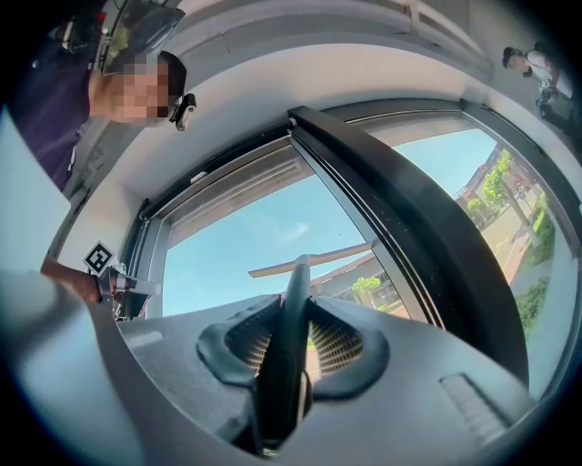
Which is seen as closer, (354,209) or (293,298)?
(293,298)

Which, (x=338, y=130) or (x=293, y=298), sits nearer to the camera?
(x=293, y=298)

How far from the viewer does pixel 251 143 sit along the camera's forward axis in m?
0.428

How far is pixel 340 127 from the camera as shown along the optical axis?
0.297 metres

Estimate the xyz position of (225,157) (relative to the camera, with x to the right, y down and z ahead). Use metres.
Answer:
(-0.240, -0.266, 0.431)

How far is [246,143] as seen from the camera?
427 millimetres

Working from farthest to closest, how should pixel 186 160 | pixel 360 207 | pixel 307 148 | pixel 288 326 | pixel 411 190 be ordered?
pixel 186 160 > pixel 307 148 > pixel 360 207 > pixel 411 190 > pixel 288 326

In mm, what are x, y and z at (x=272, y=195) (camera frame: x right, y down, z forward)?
(-70, -121, 450)

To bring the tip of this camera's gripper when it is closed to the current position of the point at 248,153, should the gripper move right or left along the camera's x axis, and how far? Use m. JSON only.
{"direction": "left", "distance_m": 0.153}

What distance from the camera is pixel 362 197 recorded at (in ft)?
0.723

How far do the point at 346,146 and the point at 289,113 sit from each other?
1.303ft

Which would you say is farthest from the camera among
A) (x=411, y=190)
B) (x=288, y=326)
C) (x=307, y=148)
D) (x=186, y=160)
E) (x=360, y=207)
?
(x=186, y=160)

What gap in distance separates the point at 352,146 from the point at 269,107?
0.437 metres

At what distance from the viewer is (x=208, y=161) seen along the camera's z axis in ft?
1.425

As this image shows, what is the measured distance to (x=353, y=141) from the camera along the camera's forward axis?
25.2 cm

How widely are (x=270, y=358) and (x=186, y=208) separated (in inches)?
28.28

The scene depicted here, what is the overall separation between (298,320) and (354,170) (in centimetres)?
27.1

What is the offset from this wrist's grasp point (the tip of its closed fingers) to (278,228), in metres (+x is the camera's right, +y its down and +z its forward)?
(-0.034, -0.060, 0.280)

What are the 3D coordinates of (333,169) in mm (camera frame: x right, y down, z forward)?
(85, -131, 272)

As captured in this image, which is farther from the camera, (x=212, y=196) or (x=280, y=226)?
(x=212, y=196)

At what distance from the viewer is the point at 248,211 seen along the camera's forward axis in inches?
17.71

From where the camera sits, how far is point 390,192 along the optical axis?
0.619 feet

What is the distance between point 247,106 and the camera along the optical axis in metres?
0.411

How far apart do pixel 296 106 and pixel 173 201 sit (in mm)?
650

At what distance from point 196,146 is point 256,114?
11.23 inches

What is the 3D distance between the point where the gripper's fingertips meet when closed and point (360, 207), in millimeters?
197
